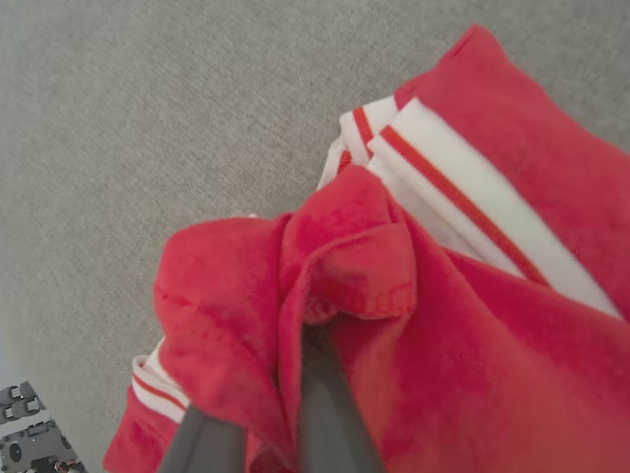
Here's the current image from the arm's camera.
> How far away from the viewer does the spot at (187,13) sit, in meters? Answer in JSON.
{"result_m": 0.160}
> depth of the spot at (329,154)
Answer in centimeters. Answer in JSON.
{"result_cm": 13.5}
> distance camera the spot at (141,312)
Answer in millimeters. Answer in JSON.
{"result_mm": 158}
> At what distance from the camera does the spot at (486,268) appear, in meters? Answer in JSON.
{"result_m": 0.113}
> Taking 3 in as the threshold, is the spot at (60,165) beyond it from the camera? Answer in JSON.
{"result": true}
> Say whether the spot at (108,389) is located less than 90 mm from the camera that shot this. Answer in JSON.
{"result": false}
